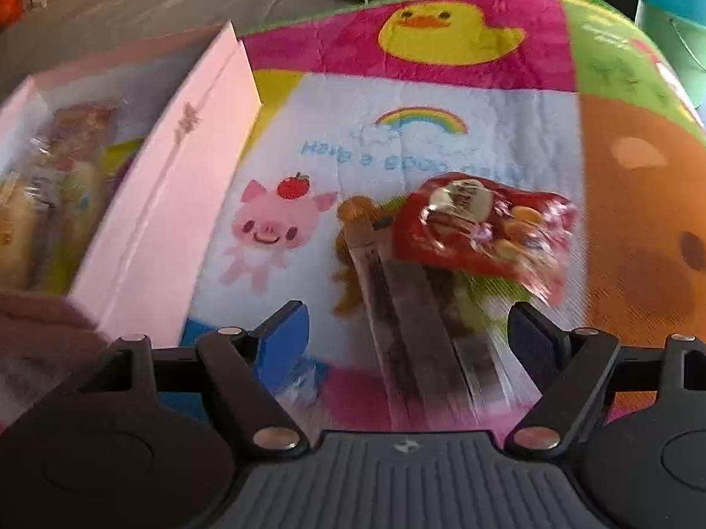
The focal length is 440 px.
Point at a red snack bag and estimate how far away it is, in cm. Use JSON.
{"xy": [474, 225], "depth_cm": 18.5}
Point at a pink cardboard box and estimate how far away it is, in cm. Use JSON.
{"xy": [188, 89], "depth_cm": 19.2}
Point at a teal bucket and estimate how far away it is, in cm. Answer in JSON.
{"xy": [691, 46], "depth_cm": 99.3}
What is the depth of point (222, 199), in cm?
22.9
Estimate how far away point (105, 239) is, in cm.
13.2
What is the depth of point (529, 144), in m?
0.24
